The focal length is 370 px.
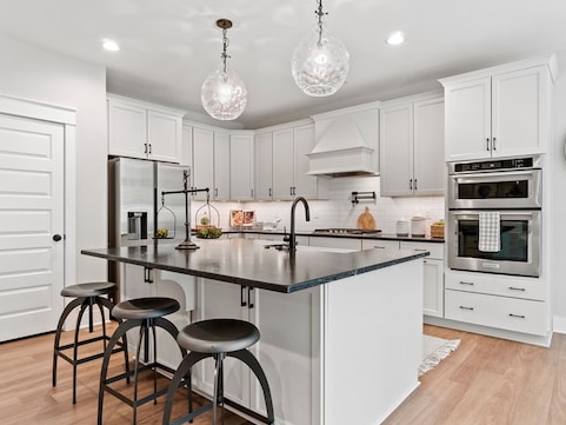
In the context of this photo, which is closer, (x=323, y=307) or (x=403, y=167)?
(x=323, y=307)

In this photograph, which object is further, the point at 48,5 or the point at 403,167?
the point at 403,167

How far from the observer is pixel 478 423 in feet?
6.59

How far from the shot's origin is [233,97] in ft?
8.74

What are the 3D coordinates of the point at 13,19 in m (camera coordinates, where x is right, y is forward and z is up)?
(-2.14, 3.02, 1.54)

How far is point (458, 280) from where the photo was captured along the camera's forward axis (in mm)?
3610

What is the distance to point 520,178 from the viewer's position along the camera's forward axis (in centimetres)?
326

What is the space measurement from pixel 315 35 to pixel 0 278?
334 cm

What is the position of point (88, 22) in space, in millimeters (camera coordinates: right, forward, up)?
(-1561, 3042, 1526)

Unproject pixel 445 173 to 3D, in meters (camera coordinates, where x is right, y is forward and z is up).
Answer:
(1.65, 3.75, 0.39)

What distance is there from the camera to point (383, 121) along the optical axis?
178 inches

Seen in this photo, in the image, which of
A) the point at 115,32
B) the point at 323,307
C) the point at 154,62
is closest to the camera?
the point at 323,307

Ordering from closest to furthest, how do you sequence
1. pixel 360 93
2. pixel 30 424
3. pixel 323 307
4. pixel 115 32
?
pixel 323 307, pixel 30 424, pixel 115 32, pixel 360 93

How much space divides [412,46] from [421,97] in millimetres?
867

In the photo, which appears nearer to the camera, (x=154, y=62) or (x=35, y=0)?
(x=35, y=0)

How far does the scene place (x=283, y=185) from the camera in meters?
5.64

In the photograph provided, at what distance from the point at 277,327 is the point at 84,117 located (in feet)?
10.5

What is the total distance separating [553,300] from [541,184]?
1.22 meters

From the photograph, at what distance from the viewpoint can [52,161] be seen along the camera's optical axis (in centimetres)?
360

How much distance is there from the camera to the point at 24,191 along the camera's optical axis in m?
3.45

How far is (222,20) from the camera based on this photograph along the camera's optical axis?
2.98 meters

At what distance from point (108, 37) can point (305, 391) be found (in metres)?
3.27

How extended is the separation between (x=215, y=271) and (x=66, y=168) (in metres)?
2.82
